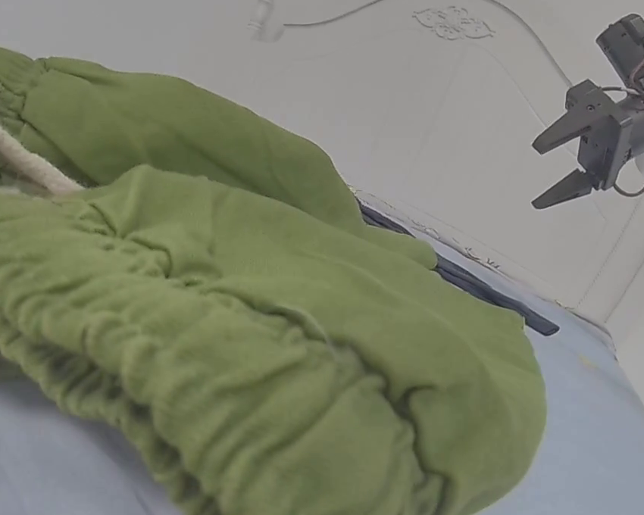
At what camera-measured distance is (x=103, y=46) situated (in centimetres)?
141.9

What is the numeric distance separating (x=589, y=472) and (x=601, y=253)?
0.778m

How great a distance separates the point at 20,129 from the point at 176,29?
190.9 centimetres

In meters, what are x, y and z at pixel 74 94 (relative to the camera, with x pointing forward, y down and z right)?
(0.117, -0.059, -0.080)

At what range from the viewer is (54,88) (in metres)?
0.115

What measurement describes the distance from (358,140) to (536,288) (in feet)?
2.049

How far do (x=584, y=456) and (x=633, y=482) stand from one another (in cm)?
5.6

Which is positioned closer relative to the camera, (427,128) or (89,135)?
(89,135)

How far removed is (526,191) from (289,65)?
2.723 feet

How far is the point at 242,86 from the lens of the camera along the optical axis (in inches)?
54.64

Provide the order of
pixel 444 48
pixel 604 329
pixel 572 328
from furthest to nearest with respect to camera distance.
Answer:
pixel 444 48 → pixel 604 329 → pixel 572 328

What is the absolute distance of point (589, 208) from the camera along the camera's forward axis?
823 mm

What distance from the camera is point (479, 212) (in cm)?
96.6

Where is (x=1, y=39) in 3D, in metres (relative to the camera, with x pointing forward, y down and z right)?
(1.091, -0.852, -1.086)

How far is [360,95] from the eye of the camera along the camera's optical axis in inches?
44.84

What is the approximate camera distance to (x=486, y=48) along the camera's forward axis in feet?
3.096

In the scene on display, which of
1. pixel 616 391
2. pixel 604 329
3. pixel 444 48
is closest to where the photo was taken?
pixel 616 391

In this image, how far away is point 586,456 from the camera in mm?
218

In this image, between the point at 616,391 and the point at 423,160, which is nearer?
the point at 616,391

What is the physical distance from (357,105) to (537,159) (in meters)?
0.514

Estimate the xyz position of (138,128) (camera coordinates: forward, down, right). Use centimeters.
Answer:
(12.5, -4.6, -6.0)

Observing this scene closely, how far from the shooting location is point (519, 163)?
0.914 meters

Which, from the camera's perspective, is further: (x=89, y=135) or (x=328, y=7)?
(x=328, y=7)
